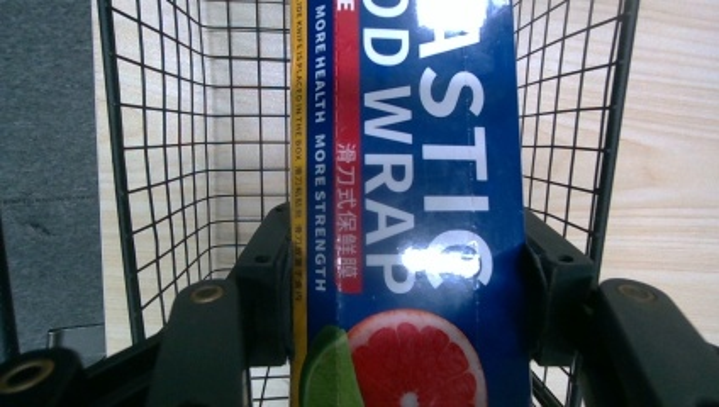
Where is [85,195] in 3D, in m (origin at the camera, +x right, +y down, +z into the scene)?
(-0.587, -0.017, 0.782)

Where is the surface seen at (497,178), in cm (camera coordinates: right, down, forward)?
(2.5, -0.4, 6.6)

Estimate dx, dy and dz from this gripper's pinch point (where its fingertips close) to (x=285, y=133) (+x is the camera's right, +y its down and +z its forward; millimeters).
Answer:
(-46, -43, 70)

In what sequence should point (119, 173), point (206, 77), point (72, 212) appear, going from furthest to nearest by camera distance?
point (72, 212) → point (206, 77) → point (119, 173)

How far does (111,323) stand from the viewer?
0.191 m

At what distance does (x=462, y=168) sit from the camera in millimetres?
65

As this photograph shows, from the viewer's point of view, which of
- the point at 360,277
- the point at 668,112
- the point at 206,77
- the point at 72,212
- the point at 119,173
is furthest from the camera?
the point at 72,212

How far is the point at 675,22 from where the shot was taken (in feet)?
0.610

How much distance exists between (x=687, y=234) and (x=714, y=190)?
0.028 m

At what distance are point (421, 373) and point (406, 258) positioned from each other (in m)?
0.020

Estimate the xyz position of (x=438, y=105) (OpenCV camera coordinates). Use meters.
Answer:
(0.014, -0.017, 0.065)

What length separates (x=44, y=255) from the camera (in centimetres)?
80.1

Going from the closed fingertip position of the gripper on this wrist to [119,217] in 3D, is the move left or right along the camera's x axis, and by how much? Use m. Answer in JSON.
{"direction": "left", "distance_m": 0.082}

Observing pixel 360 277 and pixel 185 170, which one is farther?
pixel 185 170

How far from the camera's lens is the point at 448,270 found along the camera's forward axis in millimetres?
64

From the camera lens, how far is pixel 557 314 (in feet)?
0.211

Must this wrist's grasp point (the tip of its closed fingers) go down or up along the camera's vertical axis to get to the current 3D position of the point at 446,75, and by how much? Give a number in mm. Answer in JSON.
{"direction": "up", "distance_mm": 30}

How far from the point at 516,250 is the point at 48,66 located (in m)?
0.971

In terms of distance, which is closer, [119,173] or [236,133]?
[119,173]

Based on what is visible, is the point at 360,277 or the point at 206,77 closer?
the point at 360,277

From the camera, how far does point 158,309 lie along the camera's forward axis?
0.195 meters

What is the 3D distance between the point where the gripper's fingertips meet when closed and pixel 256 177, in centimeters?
9.7

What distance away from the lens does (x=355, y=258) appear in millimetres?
62

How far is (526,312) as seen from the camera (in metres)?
0.067

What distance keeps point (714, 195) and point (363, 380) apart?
0.250m

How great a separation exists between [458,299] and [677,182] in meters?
0.214

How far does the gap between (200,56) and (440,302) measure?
161 mm
